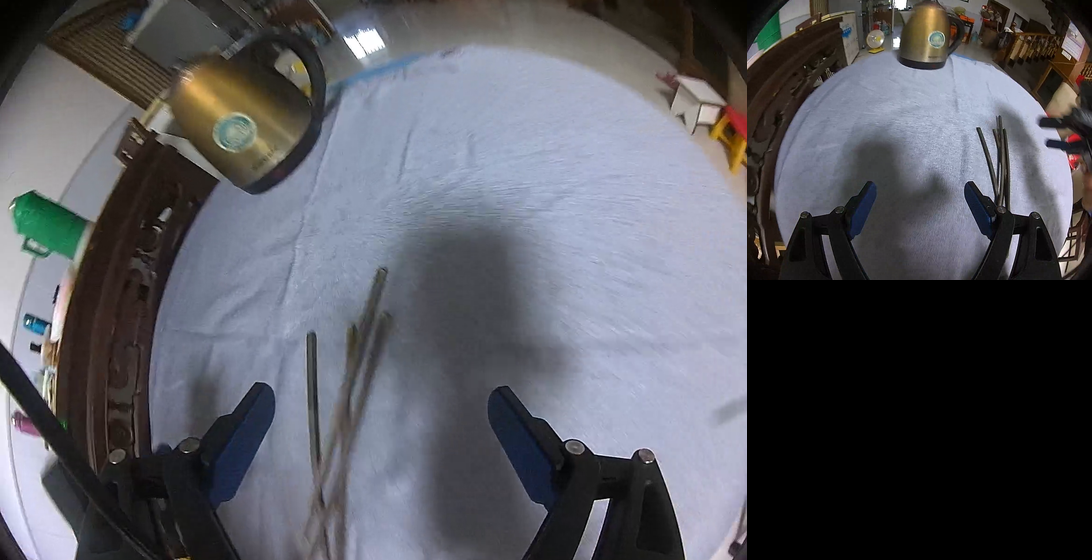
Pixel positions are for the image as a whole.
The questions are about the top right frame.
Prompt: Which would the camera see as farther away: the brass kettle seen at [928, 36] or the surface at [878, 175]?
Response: The brass kettle seen at [928, 36].

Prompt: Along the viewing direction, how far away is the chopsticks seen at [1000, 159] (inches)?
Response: Approximately 8.1 in.

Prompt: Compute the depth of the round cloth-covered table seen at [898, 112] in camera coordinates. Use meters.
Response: Approximately 0.234 m.

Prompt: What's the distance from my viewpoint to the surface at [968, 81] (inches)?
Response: Approximately 12.7 in.

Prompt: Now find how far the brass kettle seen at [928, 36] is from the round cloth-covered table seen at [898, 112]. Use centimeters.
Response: Approximately 23.5 cm.

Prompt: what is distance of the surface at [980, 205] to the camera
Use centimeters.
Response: Approximately 7.9 cm.

